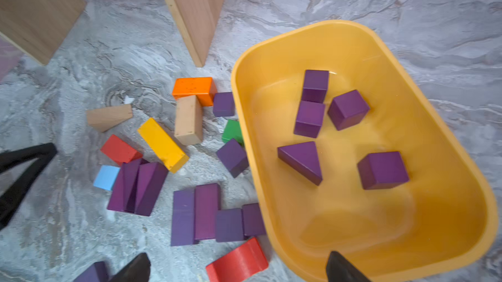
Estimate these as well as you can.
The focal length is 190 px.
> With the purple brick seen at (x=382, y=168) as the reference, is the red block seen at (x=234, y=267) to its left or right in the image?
left
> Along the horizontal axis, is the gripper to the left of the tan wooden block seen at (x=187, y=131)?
no
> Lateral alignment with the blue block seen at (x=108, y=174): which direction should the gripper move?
left
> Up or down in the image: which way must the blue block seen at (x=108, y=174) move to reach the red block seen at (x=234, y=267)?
down
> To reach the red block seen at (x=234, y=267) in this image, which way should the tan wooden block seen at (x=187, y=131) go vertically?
down
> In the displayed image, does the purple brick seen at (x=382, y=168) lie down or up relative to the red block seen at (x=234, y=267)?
up
